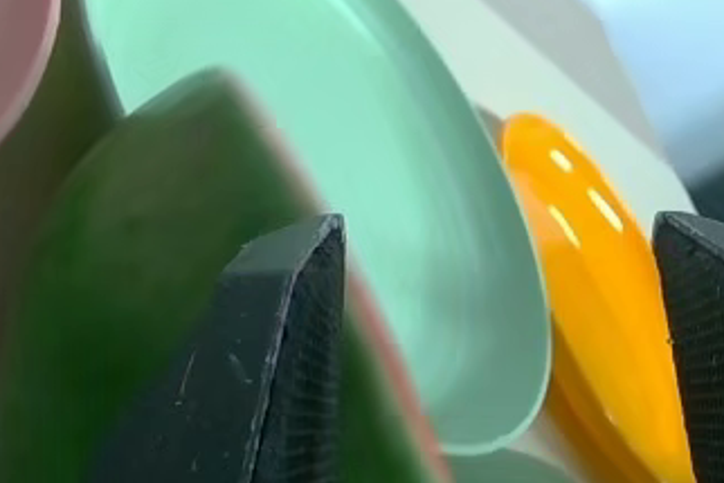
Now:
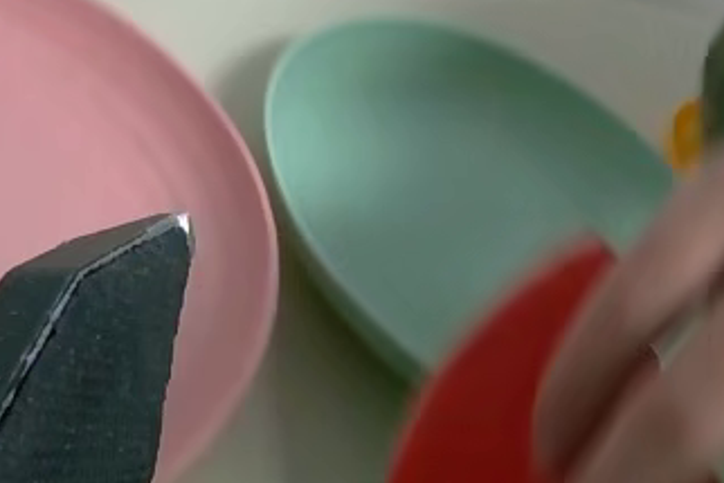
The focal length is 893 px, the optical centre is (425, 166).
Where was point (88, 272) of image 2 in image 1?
on the gripper
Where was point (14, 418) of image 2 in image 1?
on the gripper
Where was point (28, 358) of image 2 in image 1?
on the gripper
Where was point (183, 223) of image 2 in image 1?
on the gripper
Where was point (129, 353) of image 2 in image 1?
on the gripper
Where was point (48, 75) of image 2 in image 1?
out of view
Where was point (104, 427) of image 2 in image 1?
on the gripper
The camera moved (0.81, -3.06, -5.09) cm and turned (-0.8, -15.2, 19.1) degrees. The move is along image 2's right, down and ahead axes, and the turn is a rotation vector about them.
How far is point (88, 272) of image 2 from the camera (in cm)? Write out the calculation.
Match in image 1: it moves with the camera, so can't triangulate
Estimated depth ≈ 7.5 cm
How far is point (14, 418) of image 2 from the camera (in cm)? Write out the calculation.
Match in image 1: it moves with the camera, so can't triangulate
Estimated depth ≈ 6.2 cm
